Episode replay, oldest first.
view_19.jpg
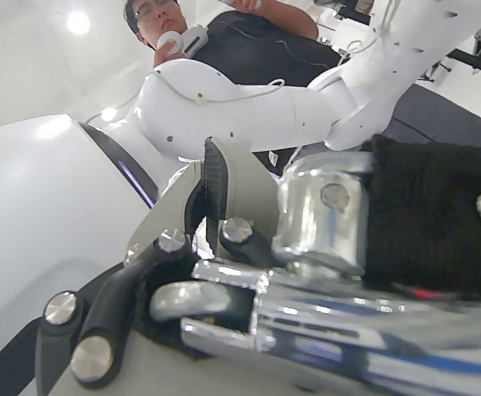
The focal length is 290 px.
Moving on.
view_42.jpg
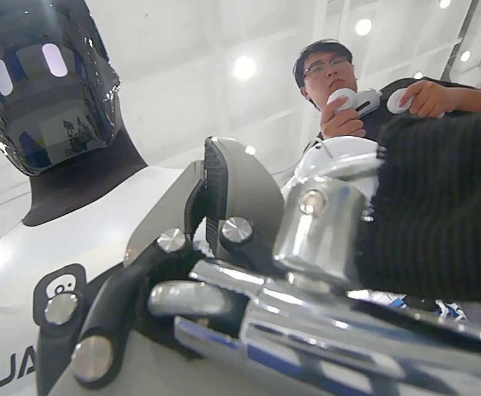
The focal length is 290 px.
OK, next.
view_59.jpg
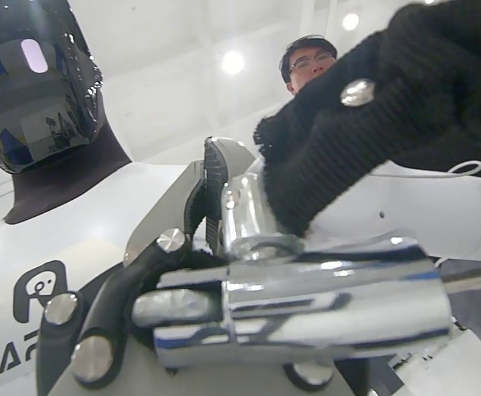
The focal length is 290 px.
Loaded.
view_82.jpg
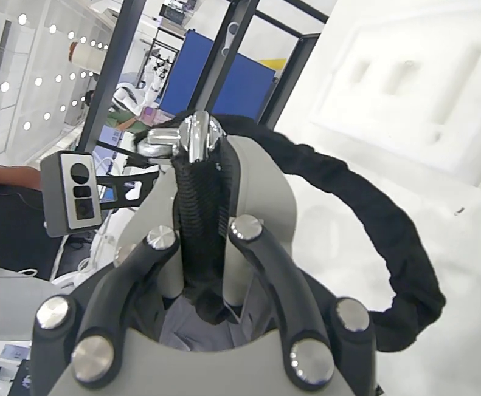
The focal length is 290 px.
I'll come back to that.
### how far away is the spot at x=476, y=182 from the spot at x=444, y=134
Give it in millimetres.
61 mm

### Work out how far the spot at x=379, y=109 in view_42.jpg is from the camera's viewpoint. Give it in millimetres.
778 mm

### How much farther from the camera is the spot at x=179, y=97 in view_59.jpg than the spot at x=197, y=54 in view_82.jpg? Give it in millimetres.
1677 mm

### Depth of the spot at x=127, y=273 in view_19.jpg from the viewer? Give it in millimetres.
73 mm

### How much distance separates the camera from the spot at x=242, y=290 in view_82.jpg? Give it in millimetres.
95 mm

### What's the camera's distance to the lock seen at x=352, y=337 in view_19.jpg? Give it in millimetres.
52 mm

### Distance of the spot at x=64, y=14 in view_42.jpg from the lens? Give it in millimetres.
259 mm

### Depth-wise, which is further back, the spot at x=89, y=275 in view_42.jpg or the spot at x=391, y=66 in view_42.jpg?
the spot at x=391, y=66 in view_42.jpg

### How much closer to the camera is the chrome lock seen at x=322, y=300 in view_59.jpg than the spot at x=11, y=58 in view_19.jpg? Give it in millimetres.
2623 mm

